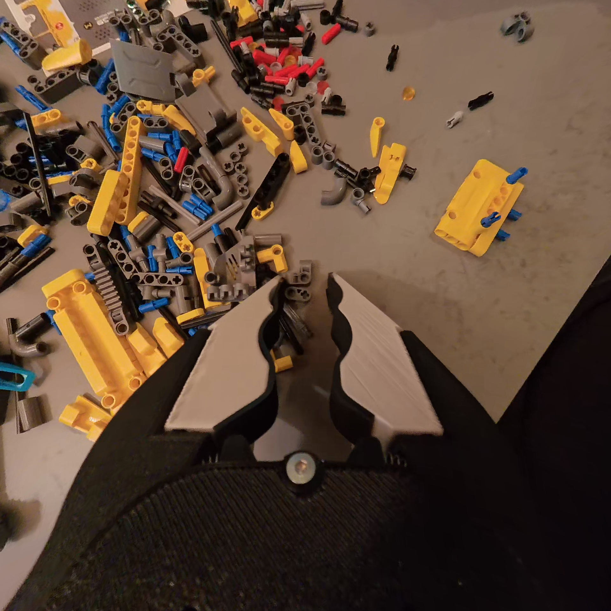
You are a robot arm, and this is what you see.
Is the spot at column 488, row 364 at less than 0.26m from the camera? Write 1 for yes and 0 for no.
1
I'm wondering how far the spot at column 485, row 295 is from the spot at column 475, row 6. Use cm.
I'd say 21.3cm.
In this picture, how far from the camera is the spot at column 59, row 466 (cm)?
About 14.1cm.
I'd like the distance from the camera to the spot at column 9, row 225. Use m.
0.152m, roughly.
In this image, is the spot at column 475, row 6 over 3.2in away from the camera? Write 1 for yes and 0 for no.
1
